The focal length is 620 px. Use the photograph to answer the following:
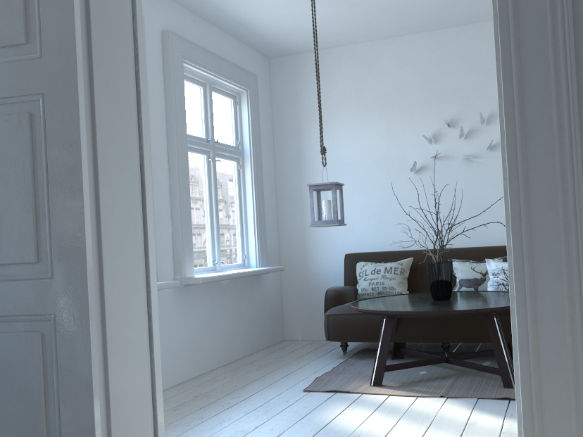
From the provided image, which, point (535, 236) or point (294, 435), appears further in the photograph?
point (294, 435)

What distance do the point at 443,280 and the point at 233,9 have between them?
2648mm

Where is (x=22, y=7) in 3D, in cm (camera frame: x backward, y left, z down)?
(-210, 88, -69)

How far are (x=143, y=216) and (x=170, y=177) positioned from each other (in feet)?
7.27

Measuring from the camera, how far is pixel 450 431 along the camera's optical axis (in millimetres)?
2978

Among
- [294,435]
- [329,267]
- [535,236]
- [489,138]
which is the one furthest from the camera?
[329,267]

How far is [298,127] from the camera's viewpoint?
242 inches

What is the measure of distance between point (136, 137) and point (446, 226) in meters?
3.80

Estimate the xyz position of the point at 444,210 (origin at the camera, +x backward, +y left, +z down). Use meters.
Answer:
(-5.58, -1.38, -0.08)

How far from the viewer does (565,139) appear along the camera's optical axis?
150 cm

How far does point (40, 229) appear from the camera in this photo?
2071 millimetres

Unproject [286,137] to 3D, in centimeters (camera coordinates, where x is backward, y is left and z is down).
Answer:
(-619, 4, -80)

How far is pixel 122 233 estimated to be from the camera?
2.20m

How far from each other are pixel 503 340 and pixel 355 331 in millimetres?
1346

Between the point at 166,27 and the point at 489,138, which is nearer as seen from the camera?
the point at 166,27

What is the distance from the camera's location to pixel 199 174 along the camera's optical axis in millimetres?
5063

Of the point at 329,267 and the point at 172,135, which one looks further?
the point at 329,267

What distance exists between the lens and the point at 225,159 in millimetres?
5439

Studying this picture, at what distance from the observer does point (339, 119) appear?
5.98 m

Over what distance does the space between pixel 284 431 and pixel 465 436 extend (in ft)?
2.95

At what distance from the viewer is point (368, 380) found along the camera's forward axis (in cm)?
416

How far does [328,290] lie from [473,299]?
1345 millimetres

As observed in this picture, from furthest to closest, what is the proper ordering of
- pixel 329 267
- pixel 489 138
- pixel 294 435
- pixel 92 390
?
pixel 329 267, pixel 489 138, pixel 294 435, pixel 92 390
